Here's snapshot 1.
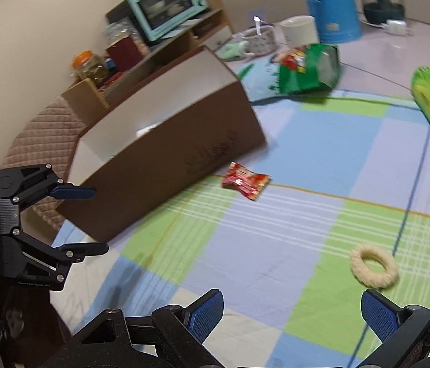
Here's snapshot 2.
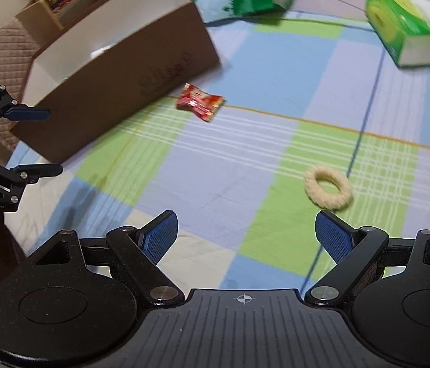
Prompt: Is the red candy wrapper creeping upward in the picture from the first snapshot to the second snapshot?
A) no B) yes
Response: B

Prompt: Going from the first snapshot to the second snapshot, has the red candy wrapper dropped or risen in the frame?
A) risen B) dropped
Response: A

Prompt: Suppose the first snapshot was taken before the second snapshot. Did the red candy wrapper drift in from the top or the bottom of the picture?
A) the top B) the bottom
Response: B

